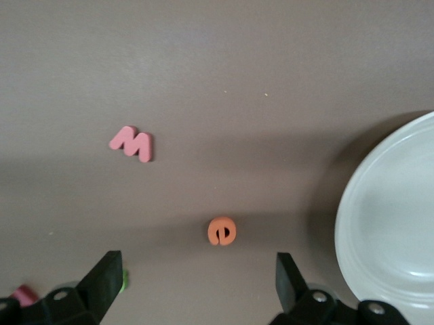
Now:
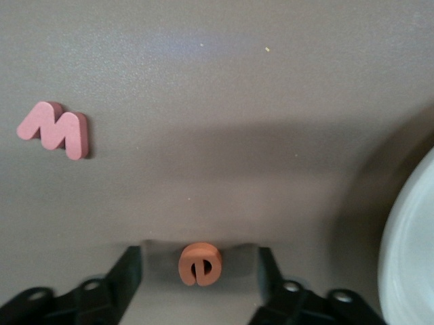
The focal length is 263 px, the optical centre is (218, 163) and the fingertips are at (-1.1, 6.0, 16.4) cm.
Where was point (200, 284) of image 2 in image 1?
[222, 244]
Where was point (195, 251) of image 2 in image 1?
[219, 222]
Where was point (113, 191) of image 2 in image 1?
[167, 183]
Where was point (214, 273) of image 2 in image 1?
[231, 236]
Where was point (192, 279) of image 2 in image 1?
[217, 240]
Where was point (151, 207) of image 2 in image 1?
[191, 193]
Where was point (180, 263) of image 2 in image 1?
[209, 229]
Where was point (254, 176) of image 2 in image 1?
[258, 172]
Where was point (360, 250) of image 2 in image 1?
[328, 224]
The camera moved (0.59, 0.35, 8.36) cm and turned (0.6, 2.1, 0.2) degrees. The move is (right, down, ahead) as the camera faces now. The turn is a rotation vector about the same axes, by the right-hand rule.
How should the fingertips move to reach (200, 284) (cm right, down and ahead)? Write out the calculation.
Match in image 1: (222, 244)
Lens distortion: small
Corrected for the turn = (222, 244) rotated by (-0.6, -2.1, -0.2) degrees = (213, 247)
Shift in y = 247 - 284 = -37 px
Pixels from centre = 247 - 163 = 84 px
Depth = (focal length * move down - pixels from centre * move ahead) / shift = (263 * 0.35 - 84 * 8.36) / (-37) = (92.05 - 702.24) / (-37) = -610.19 / (-37) = 16.5 cm
Right of the camera = (x - centre x) * depth / focal length = (200 - 218) * 16.5 / 263 = -1.1 cm
Down from the camera = (y - centre y) * depth / focal length = (284 - 163) * 16.5 / 263 = 7.6 cm
Offset = (right, down, depth) - fingertips = (-1.1, 7.6, 16.5) - (-1.1, 6.0, 16.4) = (0.0, 1.6, 0.1) cm
Would the fingertips close on that exact spot? maybe
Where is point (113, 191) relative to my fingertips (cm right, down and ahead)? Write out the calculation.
Match in image 1: (167, 183)
Lens distortion: small
Corrected for the turn = (167, 183) rotated by (-0.6, -2.1, -0.2) degrees = (157, 186)
Shift in x = 157 - 113 = 44 px
Pixels from centre = 157 - 218 = -61 px
Depth = (focal length * move right - pixels from centre * move ahead) / shift = (263 * 0.59 - (-61) * 8.36) / 44 = (155.17 - (-509.96)) / 44 = 665.13 / 44 = 15.1 cm
Right of the camera = (x - centre x) * depth / focal length = (113 - 218) * 15.1 / 263 = -6.0 cm
Down from the camera = (y - centre y) * depth / focal length = (191 - 163) * 15.1 / 263 = 1.6 cm
Offset = (right, down, depth) - fingertips = (-6.0, 1.6, 15.1) - (-1.1, 6.0, 16.4) = (-4.9, -4.4, -1.3) cm
Would the fingertips close on that exact spot? no
